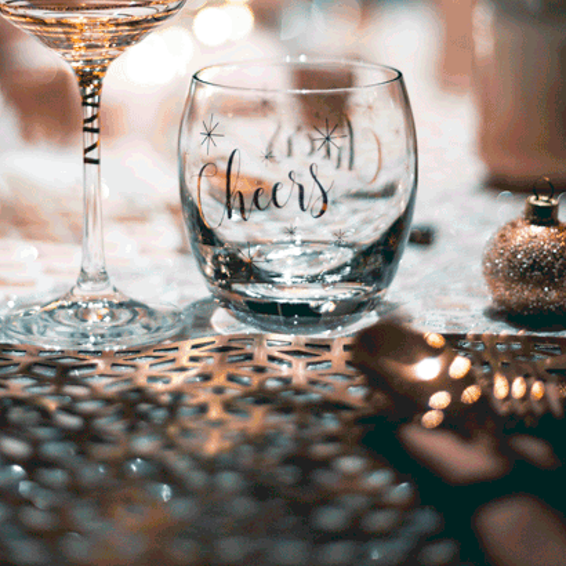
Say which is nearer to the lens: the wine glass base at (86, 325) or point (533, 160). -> the wine glass base at (86, 325)
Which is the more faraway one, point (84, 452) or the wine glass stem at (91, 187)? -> the wine glass stem at (91, 187)
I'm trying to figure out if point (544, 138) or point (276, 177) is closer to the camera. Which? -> point (276, 177)
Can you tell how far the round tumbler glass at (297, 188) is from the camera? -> 65.3cm
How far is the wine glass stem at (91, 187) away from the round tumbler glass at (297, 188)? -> 9.1cm
